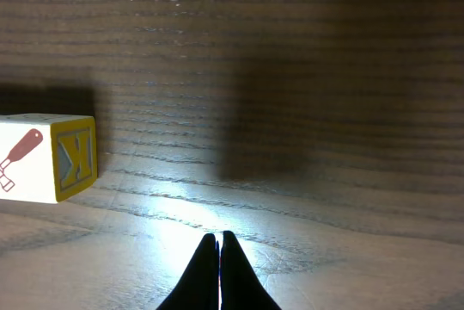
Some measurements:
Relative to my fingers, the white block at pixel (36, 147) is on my left.
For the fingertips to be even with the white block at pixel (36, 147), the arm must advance 1.7 centimeters.
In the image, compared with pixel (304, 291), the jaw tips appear higher.
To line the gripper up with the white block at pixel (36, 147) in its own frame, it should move 6.2 centimeters left and 3.3 centimeters up.
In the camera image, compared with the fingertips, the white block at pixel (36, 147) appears higher.
